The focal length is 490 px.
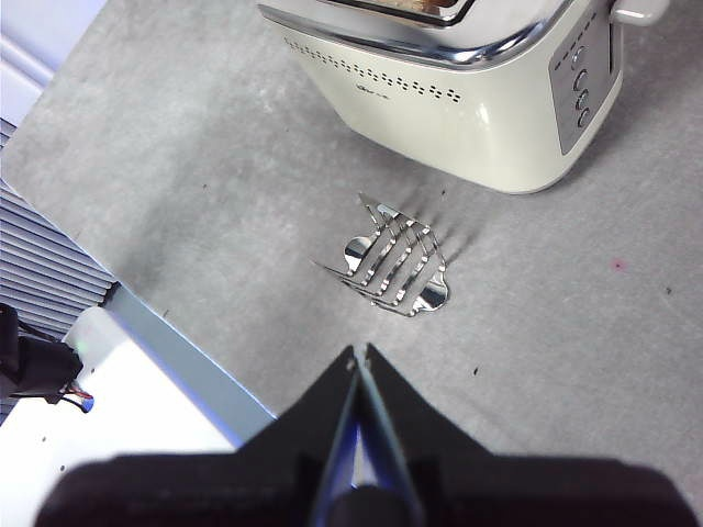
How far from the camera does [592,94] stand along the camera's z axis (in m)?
0.346

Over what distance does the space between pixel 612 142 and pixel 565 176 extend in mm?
45

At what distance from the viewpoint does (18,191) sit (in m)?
0.764

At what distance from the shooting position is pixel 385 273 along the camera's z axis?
450 millimetres

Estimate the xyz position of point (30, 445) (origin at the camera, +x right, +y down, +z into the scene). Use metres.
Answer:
(-0.380, 0.211, 0.570)

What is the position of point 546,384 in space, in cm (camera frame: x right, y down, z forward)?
(13.6, 9.0, 36.3)

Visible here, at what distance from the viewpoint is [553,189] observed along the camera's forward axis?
41.1 centimetres

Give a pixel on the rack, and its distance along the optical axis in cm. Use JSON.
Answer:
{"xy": [392, 268], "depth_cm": 44.8}

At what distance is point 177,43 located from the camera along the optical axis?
2.359 ft

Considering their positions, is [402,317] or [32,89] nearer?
[402,317]

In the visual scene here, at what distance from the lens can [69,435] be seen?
0.549 metres

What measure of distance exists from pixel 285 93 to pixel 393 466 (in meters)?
0.566

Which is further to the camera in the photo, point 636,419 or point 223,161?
point 223,161

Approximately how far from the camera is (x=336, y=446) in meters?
0.086

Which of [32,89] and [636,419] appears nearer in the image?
[636,419]

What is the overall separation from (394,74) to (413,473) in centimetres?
29.4

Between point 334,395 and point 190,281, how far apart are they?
1.591 feet

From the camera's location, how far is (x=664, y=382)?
33.3 centimetres
